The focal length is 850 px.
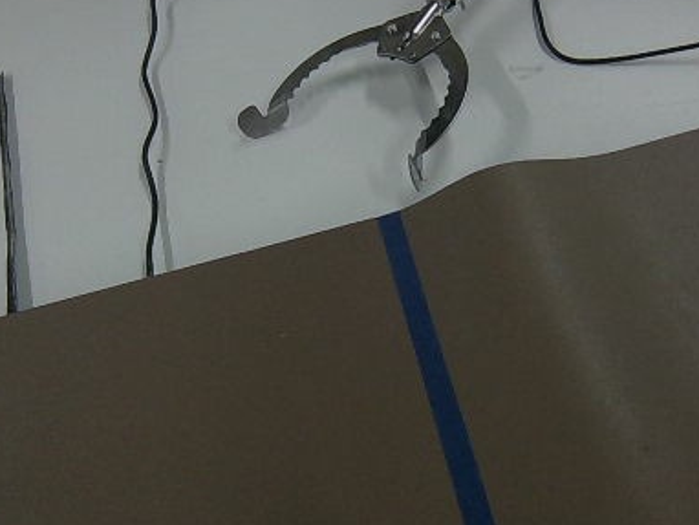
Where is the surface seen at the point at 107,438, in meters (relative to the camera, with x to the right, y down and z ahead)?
(-0.095, 0.069, 0.335)

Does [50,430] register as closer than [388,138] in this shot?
Yes

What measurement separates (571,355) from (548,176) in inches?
3.44

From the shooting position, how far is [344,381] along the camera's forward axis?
0.330 m

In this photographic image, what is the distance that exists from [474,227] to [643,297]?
0.075 m

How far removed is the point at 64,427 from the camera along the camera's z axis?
34.2cm

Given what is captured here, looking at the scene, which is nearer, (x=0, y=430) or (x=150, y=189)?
(x=0, y=430)

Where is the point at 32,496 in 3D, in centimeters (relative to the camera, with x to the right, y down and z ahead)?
(-12.1, 8.9, 32.6)

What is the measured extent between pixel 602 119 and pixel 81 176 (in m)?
0.340

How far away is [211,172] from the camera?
0.557 metres

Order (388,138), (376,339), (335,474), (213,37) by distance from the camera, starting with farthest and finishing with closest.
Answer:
(213,37), (388,138), (376,339), (335,474)

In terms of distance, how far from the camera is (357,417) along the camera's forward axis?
0.319m

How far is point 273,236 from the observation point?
1.692 ft

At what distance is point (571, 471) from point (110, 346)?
0.194 metres

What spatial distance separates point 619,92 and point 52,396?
380 mm

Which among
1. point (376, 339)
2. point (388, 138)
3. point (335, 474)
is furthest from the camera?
point (388, 138)

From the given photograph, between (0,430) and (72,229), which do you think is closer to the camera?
(0,430)

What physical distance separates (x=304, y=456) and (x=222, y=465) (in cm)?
3.1

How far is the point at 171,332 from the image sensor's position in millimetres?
359

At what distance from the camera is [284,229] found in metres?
0.518

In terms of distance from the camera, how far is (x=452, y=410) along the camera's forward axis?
1.026 feet

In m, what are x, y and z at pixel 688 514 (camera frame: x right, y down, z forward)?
(0.113, 0.084, 0.275)

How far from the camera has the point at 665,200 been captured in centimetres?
35.1
